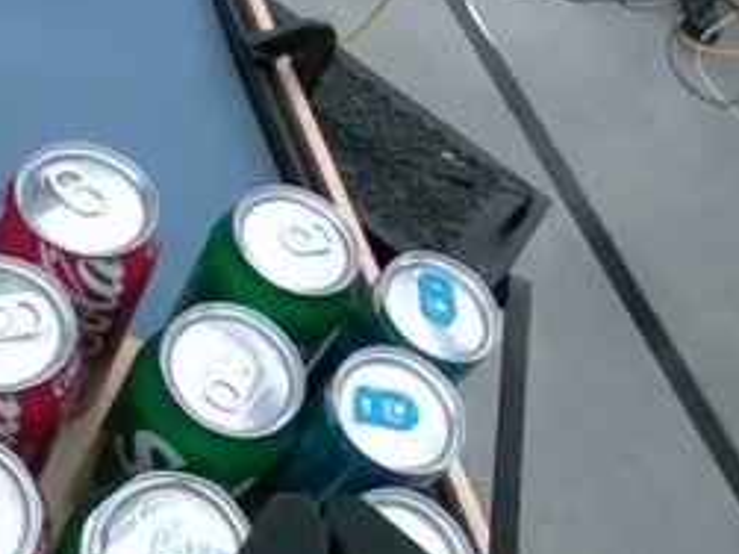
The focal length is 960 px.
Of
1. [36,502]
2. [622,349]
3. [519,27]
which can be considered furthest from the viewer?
[519,27]

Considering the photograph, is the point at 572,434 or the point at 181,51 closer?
the point at 181,51

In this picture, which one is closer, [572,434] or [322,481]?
[322,481]

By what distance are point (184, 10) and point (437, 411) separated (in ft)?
1.509

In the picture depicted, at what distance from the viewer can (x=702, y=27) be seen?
296.0cm

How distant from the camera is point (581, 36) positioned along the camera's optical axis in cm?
270.5

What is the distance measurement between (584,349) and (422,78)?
77.5cm

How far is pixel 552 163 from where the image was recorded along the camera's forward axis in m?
2.294

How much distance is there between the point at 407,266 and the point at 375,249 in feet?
2.162

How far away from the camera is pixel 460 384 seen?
36.5 cm

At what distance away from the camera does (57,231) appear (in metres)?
0.337

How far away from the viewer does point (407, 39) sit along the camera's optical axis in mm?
2378

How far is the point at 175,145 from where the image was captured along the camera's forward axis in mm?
617

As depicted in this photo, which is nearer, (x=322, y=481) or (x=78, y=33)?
(x=322, y=481)

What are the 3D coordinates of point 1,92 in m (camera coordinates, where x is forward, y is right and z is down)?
(0.582, -0.229, -0.114)

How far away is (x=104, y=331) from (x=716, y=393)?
182.9cm

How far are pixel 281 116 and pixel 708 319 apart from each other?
1.700m

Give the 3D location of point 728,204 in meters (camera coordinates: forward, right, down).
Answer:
(2.480, 0.858, -0.165)

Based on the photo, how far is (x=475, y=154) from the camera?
1201 mm

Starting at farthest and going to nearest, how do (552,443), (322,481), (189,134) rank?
(552,443), (189,134), (322,481)

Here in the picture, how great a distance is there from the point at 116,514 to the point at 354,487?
3.53 inches

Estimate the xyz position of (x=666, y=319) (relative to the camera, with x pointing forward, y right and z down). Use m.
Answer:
(2.099, 0.612, 0.097)

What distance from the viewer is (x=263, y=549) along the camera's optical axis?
85 millimetres
